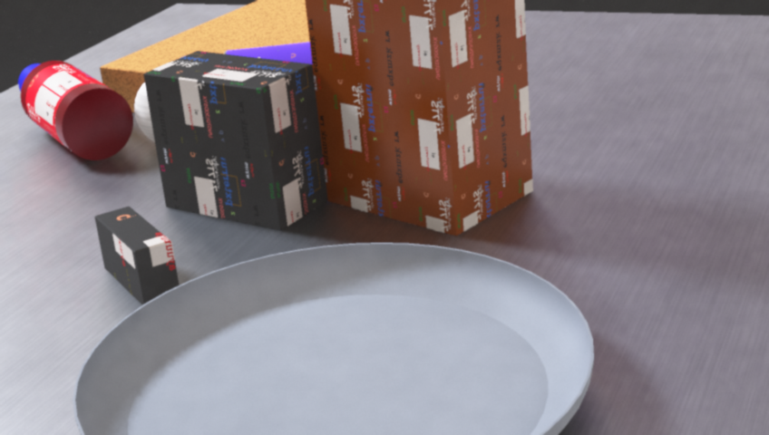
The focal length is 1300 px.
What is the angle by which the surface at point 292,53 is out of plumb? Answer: 72 degrees
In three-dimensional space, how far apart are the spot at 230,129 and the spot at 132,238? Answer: 10.2 centimetres
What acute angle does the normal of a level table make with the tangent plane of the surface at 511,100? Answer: 0 degrees
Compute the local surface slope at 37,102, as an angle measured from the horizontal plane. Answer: 70 degrees
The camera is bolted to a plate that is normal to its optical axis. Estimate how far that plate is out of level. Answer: 66 degrees
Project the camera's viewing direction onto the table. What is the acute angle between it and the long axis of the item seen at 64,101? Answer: 30 degrees
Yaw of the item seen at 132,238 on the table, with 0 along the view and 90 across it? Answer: 29 degrees
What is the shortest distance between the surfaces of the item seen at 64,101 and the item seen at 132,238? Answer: 17.7 centimetres
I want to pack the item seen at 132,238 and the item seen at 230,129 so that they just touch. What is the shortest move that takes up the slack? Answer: 6.4 centimetres
